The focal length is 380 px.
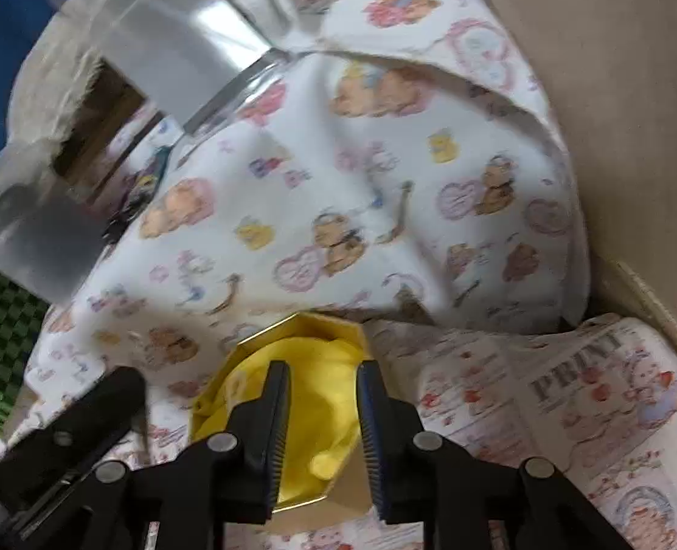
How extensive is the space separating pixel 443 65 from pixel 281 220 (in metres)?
0.106

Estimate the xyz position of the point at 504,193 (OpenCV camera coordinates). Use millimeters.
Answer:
(98, -47, 200)

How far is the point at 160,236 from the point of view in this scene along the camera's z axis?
170 mm

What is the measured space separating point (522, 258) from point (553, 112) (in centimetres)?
12.0

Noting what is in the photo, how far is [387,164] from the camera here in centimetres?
17.1

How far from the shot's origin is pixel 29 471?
0.062 m

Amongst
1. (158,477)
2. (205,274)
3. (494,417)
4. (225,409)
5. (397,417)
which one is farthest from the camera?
(225,409)

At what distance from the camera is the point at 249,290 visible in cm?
20.0

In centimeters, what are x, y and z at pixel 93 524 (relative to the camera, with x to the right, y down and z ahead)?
(-4.4, 4.6, 4.5)

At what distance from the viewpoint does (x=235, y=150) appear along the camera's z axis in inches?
6.09

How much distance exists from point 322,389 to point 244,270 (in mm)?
77

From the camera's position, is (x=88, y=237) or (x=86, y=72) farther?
(x=88, y=237)

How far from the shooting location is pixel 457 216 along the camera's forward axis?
20.2 cm

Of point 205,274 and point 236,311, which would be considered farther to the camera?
point 236,311

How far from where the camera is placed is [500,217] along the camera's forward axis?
21.1 centimetres

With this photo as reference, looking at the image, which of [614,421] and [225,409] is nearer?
[614,421]

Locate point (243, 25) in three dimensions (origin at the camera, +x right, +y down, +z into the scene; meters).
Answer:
(-0.046, -0.124, 0.151)

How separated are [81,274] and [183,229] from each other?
0.102 meters

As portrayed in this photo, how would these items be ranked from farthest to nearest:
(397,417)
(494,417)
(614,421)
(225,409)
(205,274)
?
(225,409)
(205,274)
(494,417)
(614,421)
(397,417)

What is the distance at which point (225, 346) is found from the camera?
23.7 centimetres

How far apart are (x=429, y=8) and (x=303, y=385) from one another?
201 millimetres

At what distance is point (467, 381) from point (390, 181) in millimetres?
106

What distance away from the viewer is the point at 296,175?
6.78 inches
